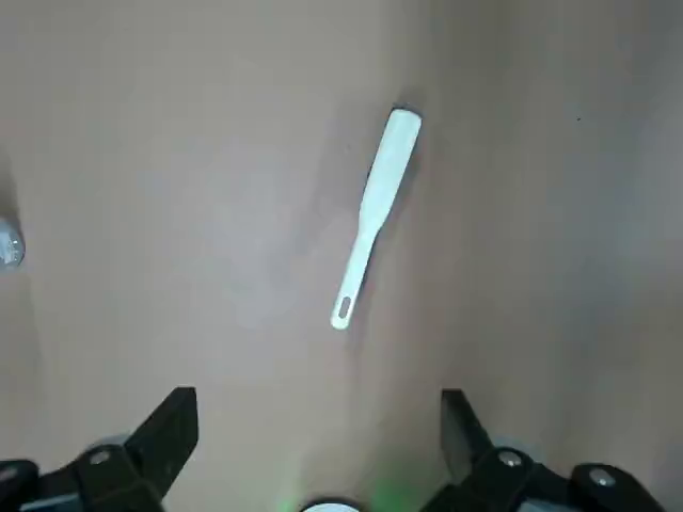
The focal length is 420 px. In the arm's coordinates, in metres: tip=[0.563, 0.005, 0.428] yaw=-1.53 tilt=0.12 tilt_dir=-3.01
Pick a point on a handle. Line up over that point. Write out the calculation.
Handle: pixel (352, 282)
Where the gripper would land: (338, 223)
Error right in the image ≈ 0.017 m
Error up in the image ≈ -0.064 m
Image right, in the arm's axes = (cos(yaw), sin(yaw)) = (cos(-1.53), sin(-1.53)) = (0.041, -0.999)
Image up, in the arm's axes = (-sin(yaw), cos(yaw)) = (0.999, 0.041)
Move = error right × image right + error up × image up = 0.017 × (0.041, -0.999) + (-0.064) × (0.999, 0.041) = (-0.063, -0.020) m
Goal = tip + move = (0.563, 0.005) + (-0.063, -0.020) = (0.500, -0.015) m
Distance to move = √((-0.063)² + (-0.020)²) = 0.066 m
Lined up before moving (within 0.02 m)? 0.066 ≥ 0.02, so no
